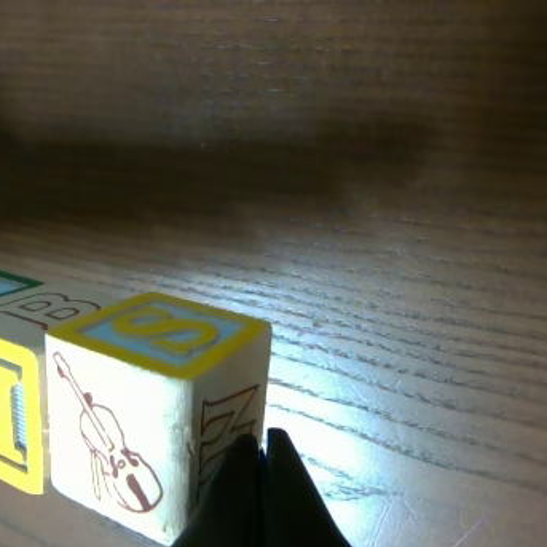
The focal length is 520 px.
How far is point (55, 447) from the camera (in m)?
0.095
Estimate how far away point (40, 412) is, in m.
0.094
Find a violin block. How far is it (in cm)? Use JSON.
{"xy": [158, 364], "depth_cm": 8.3}
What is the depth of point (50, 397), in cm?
9.3
